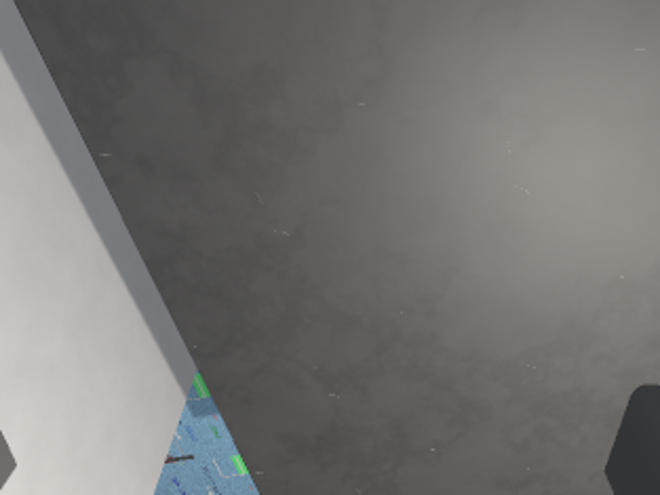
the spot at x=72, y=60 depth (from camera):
36.3 centimeters
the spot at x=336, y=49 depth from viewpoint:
35.0 centimeters
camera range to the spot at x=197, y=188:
41.1 centimeters
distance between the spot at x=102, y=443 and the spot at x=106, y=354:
14.9 centimeters
